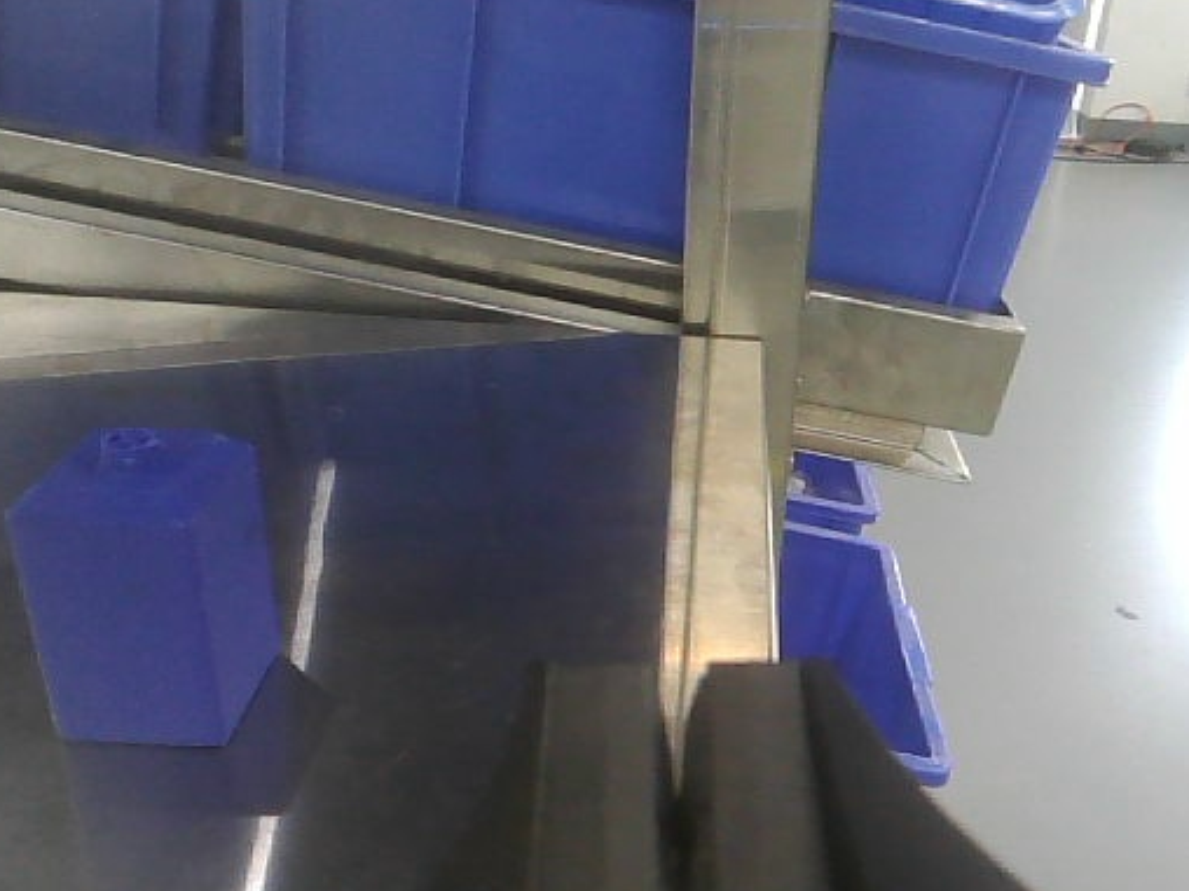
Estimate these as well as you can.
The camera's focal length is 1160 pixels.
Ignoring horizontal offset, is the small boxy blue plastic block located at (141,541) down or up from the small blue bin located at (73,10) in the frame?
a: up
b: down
b
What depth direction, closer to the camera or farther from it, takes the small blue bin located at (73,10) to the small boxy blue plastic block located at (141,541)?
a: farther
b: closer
b
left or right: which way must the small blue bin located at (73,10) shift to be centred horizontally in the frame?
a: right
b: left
a
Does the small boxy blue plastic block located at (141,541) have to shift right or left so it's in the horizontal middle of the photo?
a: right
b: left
a
